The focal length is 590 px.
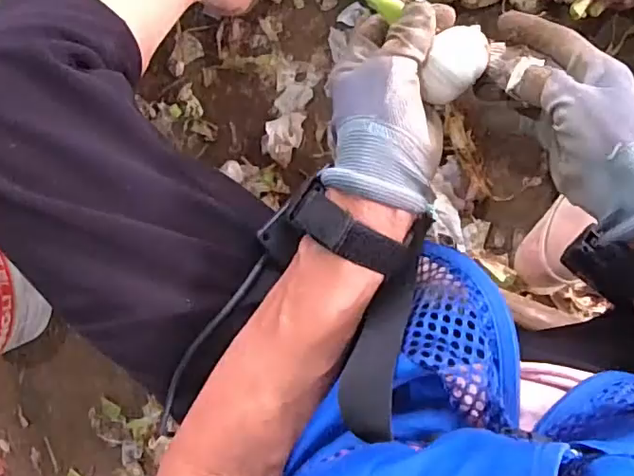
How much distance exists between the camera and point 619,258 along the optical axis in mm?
305

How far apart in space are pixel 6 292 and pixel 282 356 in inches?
20.05

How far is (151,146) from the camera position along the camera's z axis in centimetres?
35.0

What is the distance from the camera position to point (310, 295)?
1.037 ft

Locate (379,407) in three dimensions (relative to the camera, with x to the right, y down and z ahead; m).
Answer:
(0.028, 0.082, 0.274)

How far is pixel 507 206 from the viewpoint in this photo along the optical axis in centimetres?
63.7

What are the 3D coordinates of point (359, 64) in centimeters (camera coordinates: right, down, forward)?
(2.3, -10.1, 33.6)

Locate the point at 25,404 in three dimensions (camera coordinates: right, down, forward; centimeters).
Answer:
(-46.9, 25.4, 81.4)

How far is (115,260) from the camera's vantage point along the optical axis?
1.062ft

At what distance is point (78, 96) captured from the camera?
0.320m

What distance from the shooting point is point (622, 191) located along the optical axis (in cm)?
29.0

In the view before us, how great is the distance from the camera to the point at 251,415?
1.020 ft

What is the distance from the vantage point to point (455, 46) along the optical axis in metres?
0.340
